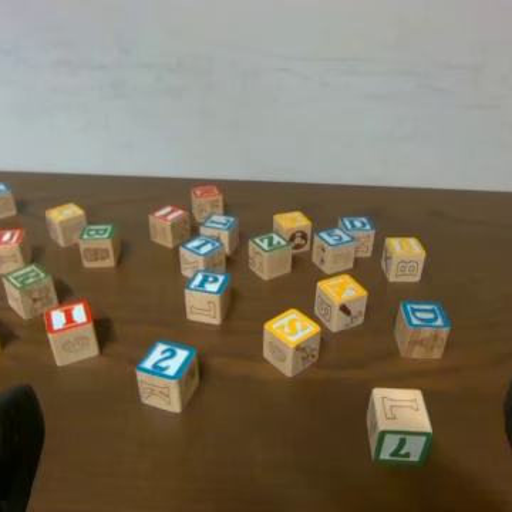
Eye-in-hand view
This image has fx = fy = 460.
Seen through the back of a slide of this image, which side holds the green-edged block at pixel (404, 445), left or right?
left

To slide the green-edged block at pixel (404, 445) away from the yellow-faced cube at pixel (290, 332), which way do I push it, right or left, from the camera's view?
right

Which way should the wrist camera pan, right or left, to push the green-lettered cube at pixel (397, 413) out of the image soonest?
left

If the picture were rotated 90 degrees to the left, would the yellow-faced cube at pixel (290, 332) sit below or above the green-lettered cube at pixel (397, 413)?
below

